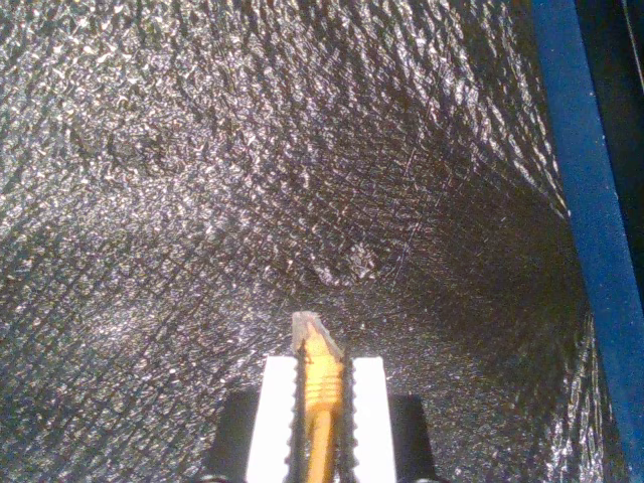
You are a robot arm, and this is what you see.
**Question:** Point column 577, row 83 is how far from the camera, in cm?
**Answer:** 45.0

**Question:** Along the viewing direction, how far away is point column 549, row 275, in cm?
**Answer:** 37.3

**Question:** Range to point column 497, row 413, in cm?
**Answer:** 34.0

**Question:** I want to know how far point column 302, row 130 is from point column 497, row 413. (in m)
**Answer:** 0.189

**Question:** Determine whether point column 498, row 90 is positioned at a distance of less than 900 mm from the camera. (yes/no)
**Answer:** yes

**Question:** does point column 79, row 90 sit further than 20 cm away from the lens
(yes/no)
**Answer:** yes

